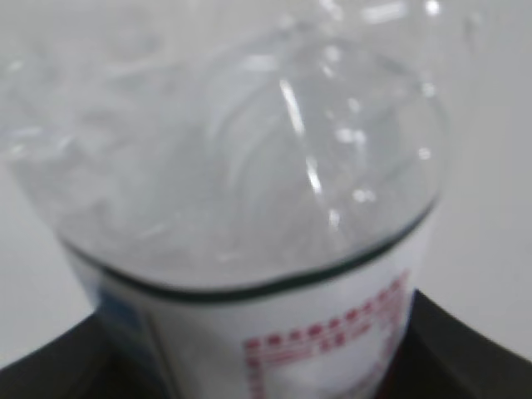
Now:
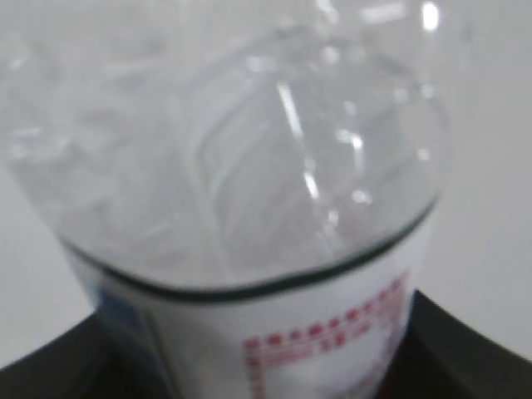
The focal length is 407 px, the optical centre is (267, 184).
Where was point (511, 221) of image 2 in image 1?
[519, 213]
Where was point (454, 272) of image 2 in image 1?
[463, 265]
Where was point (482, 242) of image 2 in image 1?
[490, 234]
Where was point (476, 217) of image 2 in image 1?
[484, 209]
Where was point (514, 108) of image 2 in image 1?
[520, 98]
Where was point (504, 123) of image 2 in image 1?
[510, 114]
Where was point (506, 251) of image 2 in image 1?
[515, 243]
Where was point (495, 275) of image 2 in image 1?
[504, 267]
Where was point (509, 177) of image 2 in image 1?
[516, 168]
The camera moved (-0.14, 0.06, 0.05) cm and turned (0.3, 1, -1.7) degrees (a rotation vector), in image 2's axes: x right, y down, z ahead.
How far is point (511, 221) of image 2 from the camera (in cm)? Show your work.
In image 1: (519, 213)
Lens distortion: small
With the camera's turn undone = (519, 213) rotated by (-0.3, -1, 1.7) degrees = (508, 222)
Disparity in x = 508 - 511 = -3 px, too small to triangulate
Depth by eye: about 28.0 cm
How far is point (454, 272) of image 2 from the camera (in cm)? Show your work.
In image 1: (463, 265)
Lens distortion: small
With the camera's turn undone = (463, 265) rotated by (-0.3, -1, 1.7) degrees = (452, 272)
Disparity in x = 452 - 454 = -2 px, too small to triangulate
Depth by eye: about 28.4 cm
